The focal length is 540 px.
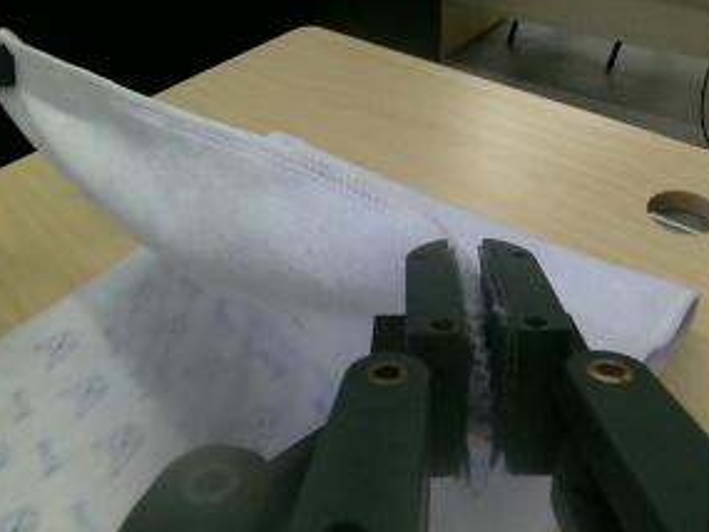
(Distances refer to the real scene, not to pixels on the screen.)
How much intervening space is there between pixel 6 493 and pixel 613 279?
14.03 inches

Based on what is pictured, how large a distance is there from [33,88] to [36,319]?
19.2 centimetres

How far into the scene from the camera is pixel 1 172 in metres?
0.59

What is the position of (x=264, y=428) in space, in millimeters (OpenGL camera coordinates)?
(-49, -90, -310)

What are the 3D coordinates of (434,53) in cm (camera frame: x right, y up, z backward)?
(22.3, 59.4, -147.8)

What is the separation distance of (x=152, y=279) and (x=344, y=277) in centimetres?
29.3

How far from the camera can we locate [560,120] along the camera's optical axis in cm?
48.0

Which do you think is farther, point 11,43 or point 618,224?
point 618,224

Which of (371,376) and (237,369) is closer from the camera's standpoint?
(371,376)

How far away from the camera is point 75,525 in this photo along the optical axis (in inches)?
11.57

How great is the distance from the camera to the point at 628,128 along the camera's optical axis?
0.45 m

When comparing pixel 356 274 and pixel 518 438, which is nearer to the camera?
pixel 518 438

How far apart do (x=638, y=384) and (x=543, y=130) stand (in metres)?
0.45

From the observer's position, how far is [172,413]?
33.0 centimetres

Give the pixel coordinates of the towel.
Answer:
(476, 329)

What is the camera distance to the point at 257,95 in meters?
0.61

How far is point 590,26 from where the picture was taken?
149.1cm

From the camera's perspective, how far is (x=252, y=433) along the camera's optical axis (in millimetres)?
310
